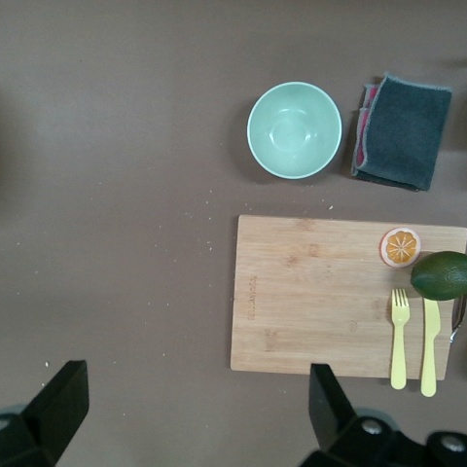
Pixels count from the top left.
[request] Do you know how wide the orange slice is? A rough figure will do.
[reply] The span of the orange slice from edge to edge is 6 cm.
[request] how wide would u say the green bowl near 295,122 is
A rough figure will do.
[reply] A grasp on the green bowl near 295,122 requires a jaw opening of about 12 cm.
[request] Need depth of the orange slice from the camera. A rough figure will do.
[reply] The orange slice is at a depth of 53 cm.
